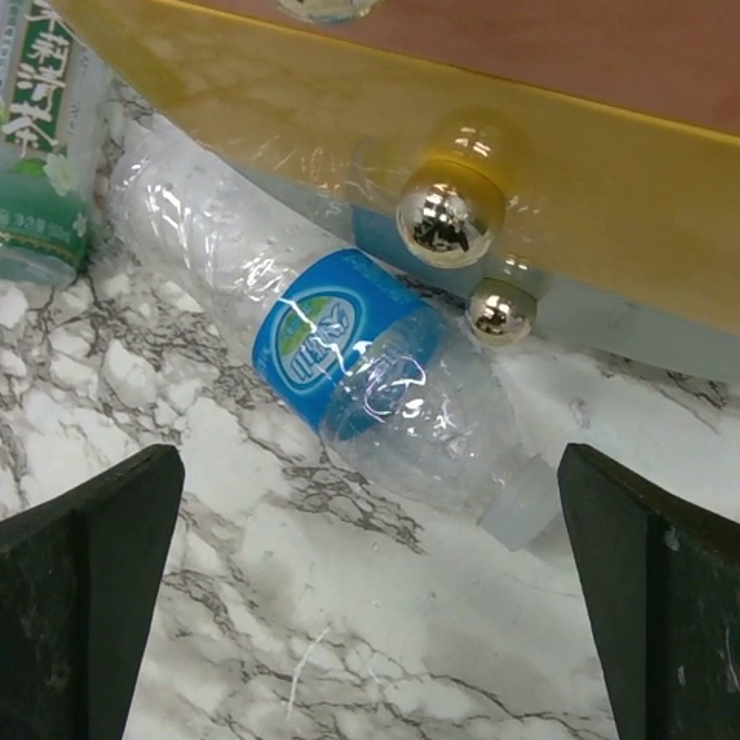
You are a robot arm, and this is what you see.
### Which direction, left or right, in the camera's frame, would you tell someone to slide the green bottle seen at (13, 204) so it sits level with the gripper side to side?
Right

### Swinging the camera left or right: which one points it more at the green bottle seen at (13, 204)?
Left

